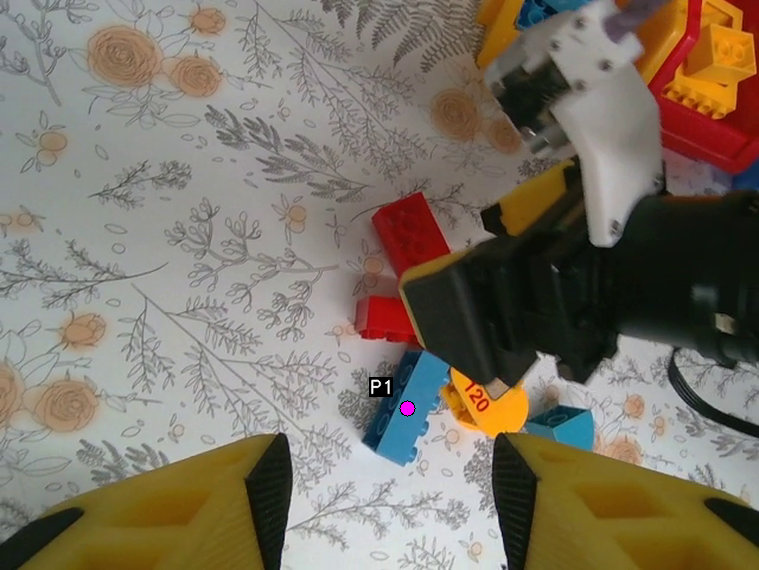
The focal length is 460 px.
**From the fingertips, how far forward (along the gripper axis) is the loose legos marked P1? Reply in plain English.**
Roughly 13.5 cm.

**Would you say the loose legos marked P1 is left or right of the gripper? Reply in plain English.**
From what I can see, right.

